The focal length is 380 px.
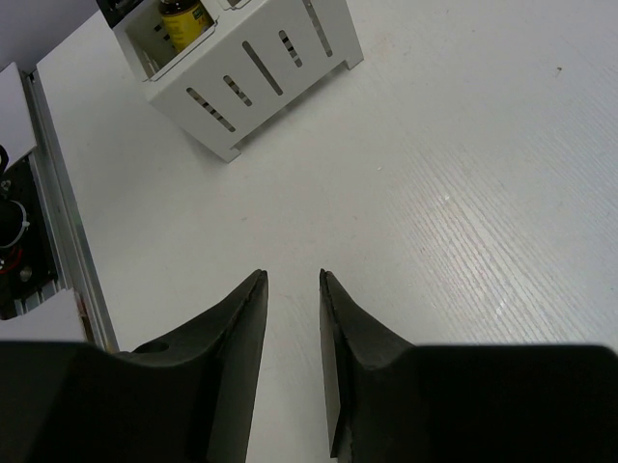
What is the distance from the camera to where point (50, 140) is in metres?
0.556

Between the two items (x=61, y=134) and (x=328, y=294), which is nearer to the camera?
(x=328, y=294)

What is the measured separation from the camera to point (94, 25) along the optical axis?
577 mm

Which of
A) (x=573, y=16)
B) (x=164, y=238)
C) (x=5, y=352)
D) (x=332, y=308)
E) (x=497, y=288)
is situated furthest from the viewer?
(x=164, y=238)

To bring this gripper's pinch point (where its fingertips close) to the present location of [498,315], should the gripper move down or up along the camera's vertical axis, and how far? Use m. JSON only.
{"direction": "down", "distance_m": 0.048}

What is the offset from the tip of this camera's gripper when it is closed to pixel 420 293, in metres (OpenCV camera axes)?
(0.104, 0.033, 0.183)

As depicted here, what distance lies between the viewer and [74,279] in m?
0.474

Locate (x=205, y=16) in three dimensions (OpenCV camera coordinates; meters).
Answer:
(-0.093, -0.197, 0.335)

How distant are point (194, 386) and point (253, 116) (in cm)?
36.6

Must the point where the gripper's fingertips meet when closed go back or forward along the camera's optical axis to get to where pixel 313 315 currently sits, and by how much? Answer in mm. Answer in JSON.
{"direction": "forward", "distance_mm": 210}

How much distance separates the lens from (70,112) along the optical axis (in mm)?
551

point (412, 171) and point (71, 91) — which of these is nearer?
point (412, 171)

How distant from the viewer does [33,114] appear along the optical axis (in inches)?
22.85

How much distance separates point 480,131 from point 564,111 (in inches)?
2.69

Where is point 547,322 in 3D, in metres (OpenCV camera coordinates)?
(0.187, 0.067, 0.295)

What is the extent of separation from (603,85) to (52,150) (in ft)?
2.189

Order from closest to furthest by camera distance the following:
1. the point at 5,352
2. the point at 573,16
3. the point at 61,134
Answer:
1. the point at 5,352
2. the point at 573,16
3. the point at 61,134

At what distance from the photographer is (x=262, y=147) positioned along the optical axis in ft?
1.383

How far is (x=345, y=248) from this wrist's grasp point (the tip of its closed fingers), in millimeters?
218

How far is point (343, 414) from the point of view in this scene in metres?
0.063

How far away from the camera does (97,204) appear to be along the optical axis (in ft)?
1.609

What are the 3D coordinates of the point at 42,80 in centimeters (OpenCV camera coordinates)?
(-42.2, -24.8, 59.2)

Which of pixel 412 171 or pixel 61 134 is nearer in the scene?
pixel 412 171

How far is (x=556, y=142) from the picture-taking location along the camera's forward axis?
321 mm

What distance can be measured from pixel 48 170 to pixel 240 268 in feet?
1.185

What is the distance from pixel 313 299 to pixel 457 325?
0.427ft

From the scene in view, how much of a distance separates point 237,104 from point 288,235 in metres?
0.138
